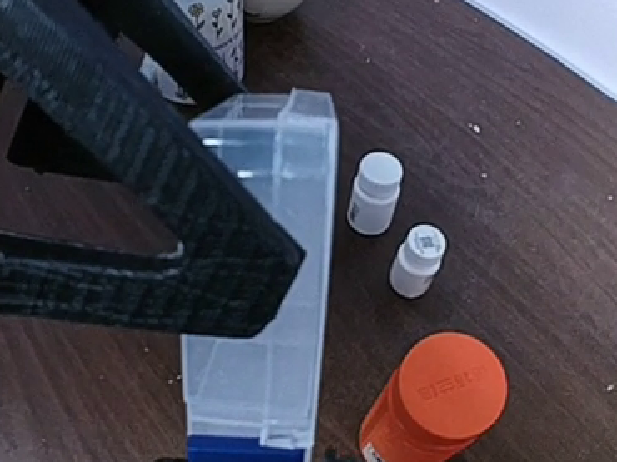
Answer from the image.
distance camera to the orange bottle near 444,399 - 224 mm
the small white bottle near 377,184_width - 32 mm
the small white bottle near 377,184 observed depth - 366 mm
